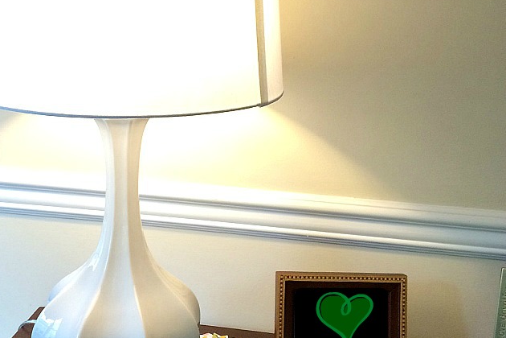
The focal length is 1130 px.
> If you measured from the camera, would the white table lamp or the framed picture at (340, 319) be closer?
The white table lamp
